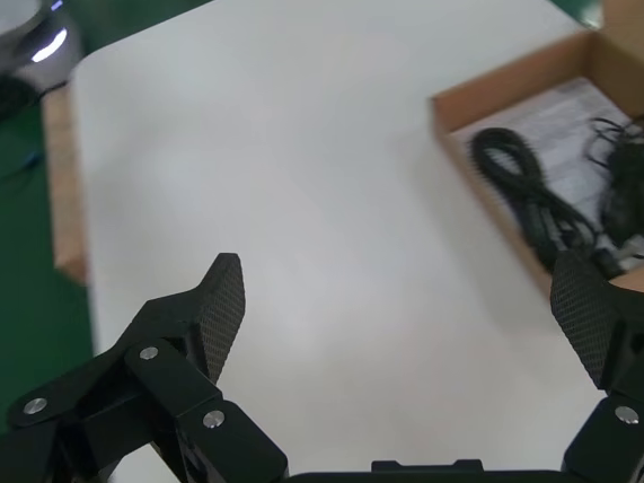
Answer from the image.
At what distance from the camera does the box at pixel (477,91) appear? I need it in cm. Looks like 46 cm.
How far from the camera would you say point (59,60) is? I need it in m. Close to 1.60 m.
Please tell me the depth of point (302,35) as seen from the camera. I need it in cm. Somewhere near 63 cm.
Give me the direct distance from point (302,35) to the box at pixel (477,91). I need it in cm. Estimated: 27 cm.
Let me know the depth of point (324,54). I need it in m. Its depth is about 0.60 m.
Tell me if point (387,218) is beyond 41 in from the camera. no
